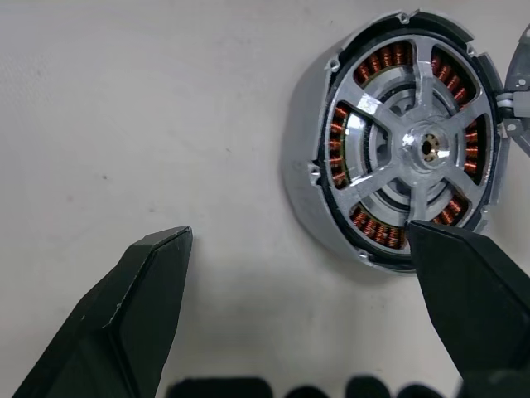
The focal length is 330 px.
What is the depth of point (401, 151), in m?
0.116
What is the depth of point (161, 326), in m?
0.075
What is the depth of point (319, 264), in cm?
13.5
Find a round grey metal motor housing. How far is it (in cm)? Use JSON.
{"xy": [397, 140], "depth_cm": 11.5}
